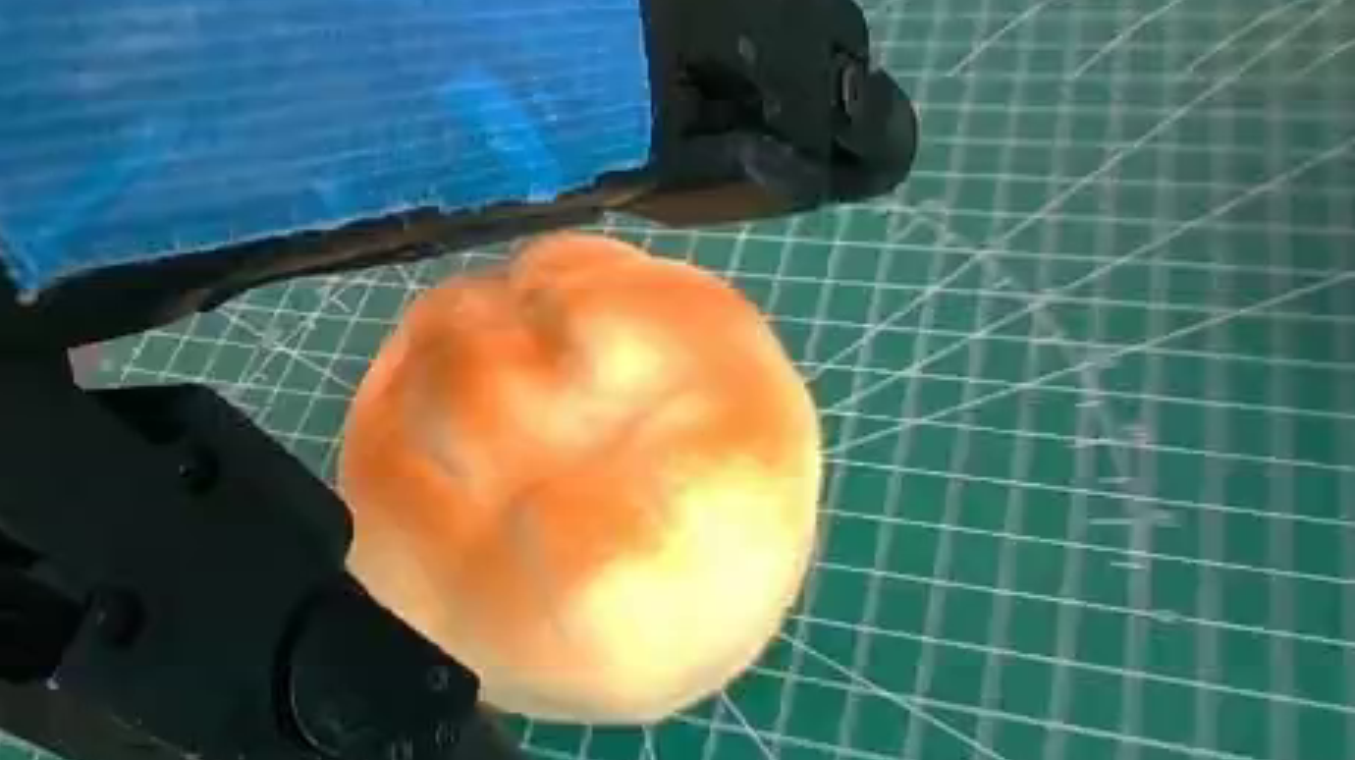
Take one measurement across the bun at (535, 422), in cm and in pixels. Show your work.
Real size ≈ 7.4 cm
Endpoints: (411, 305), (767, 640)
Size in the image = √((767 - 411)² + (640 - 305)²) = 489 px
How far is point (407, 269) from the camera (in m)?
0.246
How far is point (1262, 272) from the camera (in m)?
0.197
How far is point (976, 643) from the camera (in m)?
0.172
